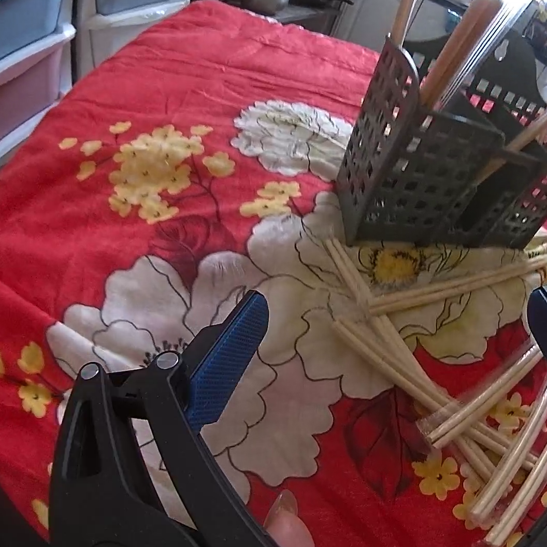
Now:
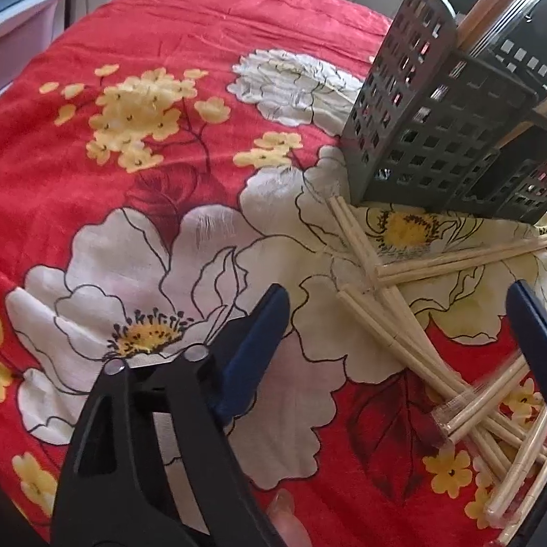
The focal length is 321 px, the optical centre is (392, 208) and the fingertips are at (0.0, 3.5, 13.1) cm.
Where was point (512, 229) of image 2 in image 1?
[499, 255]
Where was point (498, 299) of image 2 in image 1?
[485, 321]
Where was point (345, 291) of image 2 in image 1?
[339, 321]
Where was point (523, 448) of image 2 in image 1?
[507, 456]
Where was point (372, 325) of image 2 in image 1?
[363, 349]
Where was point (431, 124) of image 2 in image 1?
[408, 171]
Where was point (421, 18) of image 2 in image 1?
[393, 75]
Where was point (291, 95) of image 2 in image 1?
[288, 145]
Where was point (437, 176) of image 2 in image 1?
[421, 215]
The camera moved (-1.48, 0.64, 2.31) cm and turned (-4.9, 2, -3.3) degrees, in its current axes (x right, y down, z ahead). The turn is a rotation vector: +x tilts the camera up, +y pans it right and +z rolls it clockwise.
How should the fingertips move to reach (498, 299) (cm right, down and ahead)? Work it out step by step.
Same point in image 1: (485, 321)
Lens distortion: noticeable, but triangulation still works here
Corrected for the turn = (485, 321) rotated by (4.9, -2, 3.3) degrees = (465, 295)
Shift in x = 465 − 498 = -33 px
Pixels from centre = 465 − 392 = 73 px
Depth = (focal length × move right − pixels from centre × move ahead) ÷ shift = (321 × (-1.48) − 73 × 2.31) ÷ (-33) = (-475.08 − 168.63) ÷ (-33) = -643.71 ÷ (-33) = 19.5 cm
Right of the camera ≈ 6.9 cm
Down from the camera ≈ 5.9 cm
Offset = (right, down, depth) − fingertips = (6.9, 5.9, 19.5) − (0.0, 3.5, 13.1) = (6.9, 2.4, 6.4) cm
Between the fingers? no
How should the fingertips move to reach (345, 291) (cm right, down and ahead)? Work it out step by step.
Same point in image 1: (339, 321)
Lens distortion: too large to triangulate
Depth ≈ 13.9 cm
Right of the camera = (x − centre x) × depth ÷ focal length = (345 − 392) × 13.9 ÷ 321 = -2.0 cm
Down from the camera = (y − centre y) × depth ÷ focal length = (291 − 208) × 13.9 ÷ 321 = 3.6 cm
Offset = (right, down, depth) − fingertips = (-2.0, 3.6, 13.9) − (0.0, 3.5, 13.1) = (-2.0, 0.1, 0.8) cm
Between the fingers? maybe
